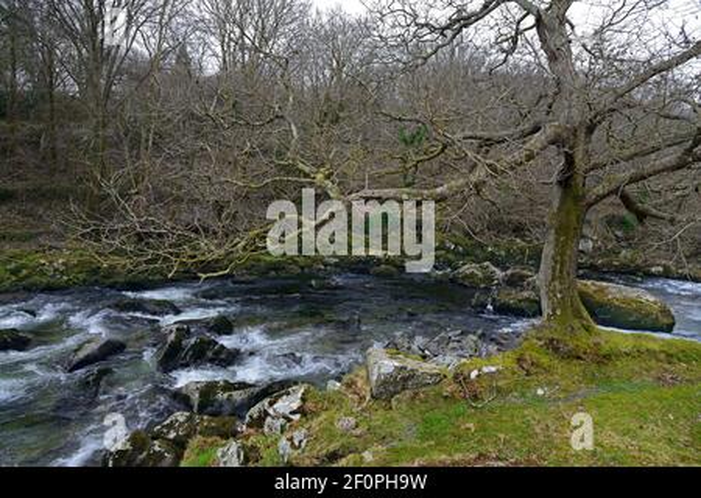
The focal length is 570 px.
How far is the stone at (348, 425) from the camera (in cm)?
619.1
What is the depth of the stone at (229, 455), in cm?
595.7
